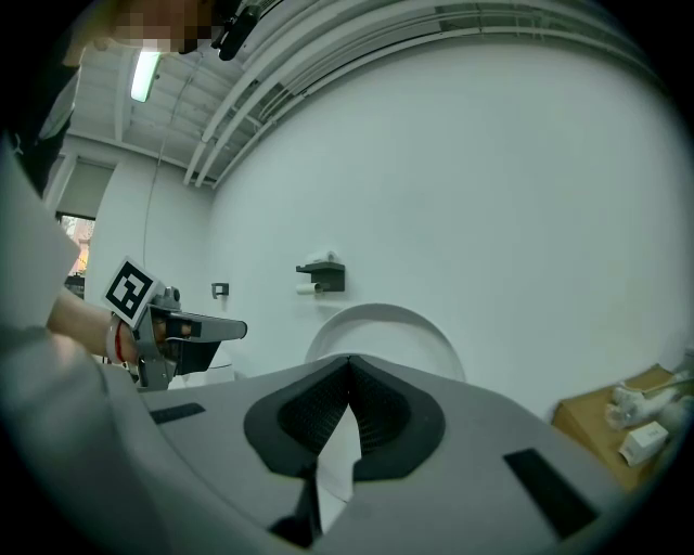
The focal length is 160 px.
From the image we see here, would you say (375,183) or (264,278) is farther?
(264,278)

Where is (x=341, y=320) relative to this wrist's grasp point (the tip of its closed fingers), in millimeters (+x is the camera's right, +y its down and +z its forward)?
(-8, 45, 255)

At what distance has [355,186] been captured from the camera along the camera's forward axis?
628mm

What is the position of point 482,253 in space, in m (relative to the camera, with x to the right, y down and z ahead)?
(0.376, -0.067, 0.383)

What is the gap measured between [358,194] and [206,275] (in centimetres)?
194.5

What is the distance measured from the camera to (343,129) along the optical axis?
0.703 metres

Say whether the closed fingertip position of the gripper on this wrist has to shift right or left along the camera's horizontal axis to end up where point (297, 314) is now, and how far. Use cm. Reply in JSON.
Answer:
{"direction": "left", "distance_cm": 22.1}

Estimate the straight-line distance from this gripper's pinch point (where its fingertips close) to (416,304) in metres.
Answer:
0.421

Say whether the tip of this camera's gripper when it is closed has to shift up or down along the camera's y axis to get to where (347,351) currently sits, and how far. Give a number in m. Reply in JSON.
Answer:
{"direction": "down", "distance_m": 0.115}

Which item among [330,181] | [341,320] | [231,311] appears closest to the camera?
[341,320]

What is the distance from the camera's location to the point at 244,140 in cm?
145.3

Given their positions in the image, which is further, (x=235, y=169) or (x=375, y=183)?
(x=235, y=169)

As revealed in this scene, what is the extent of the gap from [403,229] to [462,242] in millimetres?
185

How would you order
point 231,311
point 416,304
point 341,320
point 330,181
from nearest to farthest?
point 341,320
point 416,304
point 330,181
point 231,311

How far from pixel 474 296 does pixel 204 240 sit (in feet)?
8.894

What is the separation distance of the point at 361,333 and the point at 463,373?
0.690 ft

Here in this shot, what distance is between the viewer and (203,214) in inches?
69.56

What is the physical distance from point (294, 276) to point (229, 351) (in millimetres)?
1011

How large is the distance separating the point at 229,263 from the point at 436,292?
4.806 ft

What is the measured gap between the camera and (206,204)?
1.804 meters

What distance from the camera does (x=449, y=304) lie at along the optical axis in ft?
1.379

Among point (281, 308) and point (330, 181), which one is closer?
point (330, 181)

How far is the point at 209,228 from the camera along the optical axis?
1706mm

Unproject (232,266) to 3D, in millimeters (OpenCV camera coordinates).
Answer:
(-918, -86, 1158)

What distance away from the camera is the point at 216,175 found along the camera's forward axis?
178.7 cm

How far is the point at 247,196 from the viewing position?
1.168 metres

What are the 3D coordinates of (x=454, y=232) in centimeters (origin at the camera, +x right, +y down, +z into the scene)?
(31.7, -13.1, 42.8)
